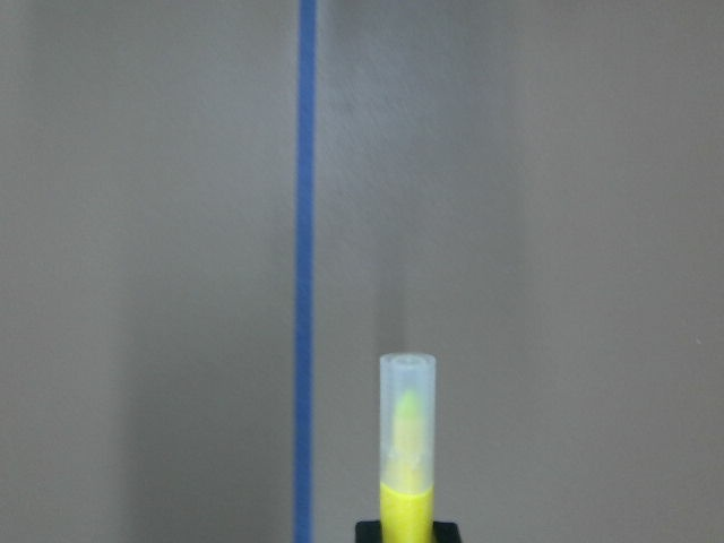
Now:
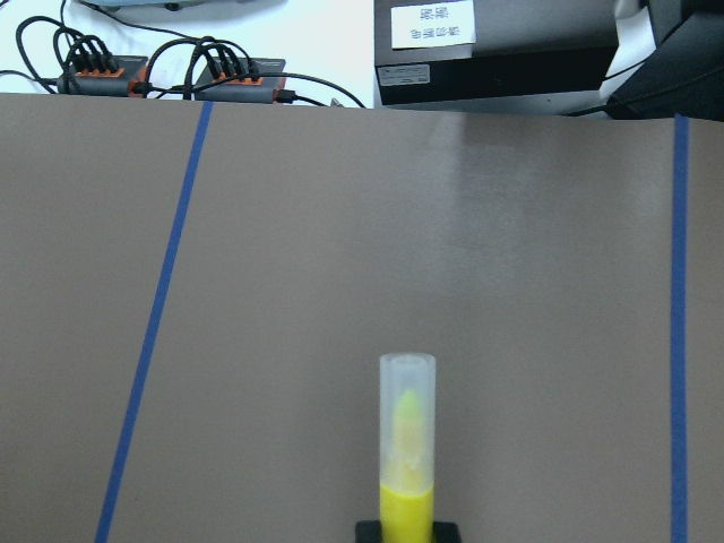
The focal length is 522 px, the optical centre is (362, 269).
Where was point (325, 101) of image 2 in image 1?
out of view
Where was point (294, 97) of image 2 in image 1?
out of view
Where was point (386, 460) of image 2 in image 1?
moved
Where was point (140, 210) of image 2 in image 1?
out of view
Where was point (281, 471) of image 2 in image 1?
out of view
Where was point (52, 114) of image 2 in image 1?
out of view
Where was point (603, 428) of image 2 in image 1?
[208, 262]
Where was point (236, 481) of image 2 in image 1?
out of view
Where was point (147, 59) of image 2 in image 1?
out of view
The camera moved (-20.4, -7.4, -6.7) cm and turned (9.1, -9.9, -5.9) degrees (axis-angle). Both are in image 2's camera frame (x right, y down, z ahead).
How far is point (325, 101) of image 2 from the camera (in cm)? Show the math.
Match in image 1: out of view, so can't triangulate
Depth by eye ≈ 57.3 cm
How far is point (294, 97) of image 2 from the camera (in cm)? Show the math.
Match in image 1: out of view, so can't triangulate
Depth by eye ≈ 56.5 cm
